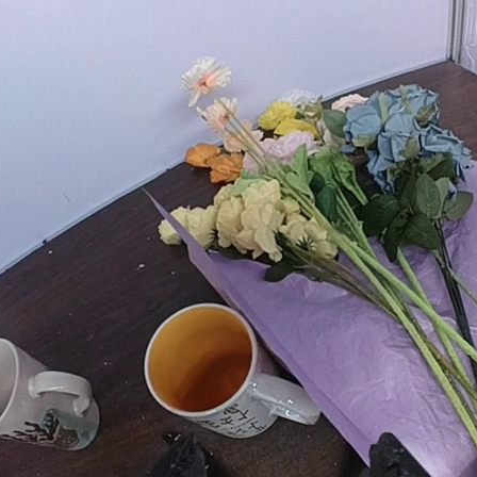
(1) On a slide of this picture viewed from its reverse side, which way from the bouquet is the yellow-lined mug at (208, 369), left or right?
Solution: right
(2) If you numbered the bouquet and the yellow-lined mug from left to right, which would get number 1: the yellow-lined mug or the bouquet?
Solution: the yellow-lined mug
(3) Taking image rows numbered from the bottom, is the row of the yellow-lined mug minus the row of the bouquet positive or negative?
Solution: negative
